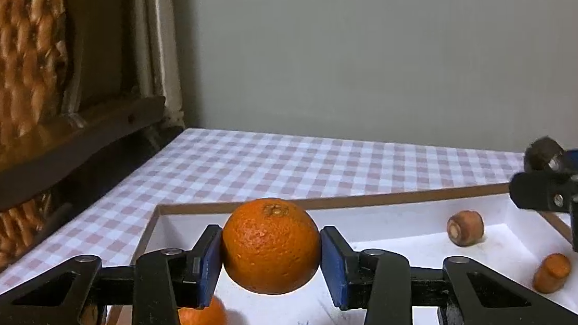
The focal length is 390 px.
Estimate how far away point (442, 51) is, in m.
0.52
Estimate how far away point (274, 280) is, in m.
0.13
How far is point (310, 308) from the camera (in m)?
0.26
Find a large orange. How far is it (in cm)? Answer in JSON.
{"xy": [271, 238], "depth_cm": 13.2}
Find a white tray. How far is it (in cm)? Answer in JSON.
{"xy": [406, 224], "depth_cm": 32.0}
